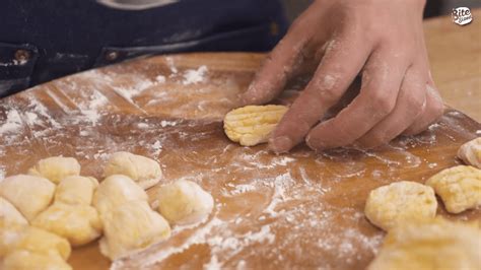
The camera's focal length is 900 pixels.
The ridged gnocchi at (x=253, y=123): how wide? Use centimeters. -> 2.2 cm
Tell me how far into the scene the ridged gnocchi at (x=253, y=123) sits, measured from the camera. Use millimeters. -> 496 mm
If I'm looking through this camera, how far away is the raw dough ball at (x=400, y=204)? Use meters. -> 0.424 m
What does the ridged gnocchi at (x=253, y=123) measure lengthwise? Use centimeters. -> 3.6 cm
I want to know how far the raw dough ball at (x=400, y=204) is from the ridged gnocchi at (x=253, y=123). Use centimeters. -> 10.6 cm
